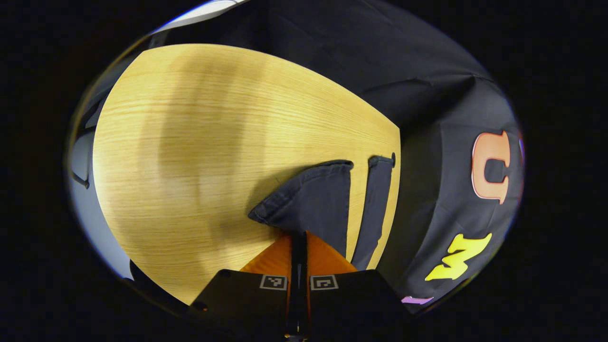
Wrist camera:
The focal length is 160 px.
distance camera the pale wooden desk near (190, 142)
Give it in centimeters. 8.9 centimeters
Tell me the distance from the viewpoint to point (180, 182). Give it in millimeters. 86 millimeters
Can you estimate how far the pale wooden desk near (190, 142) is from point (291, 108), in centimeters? 10.9 centimeters
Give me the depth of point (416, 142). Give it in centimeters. 48.3 centimeters
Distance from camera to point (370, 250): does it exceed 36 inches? No
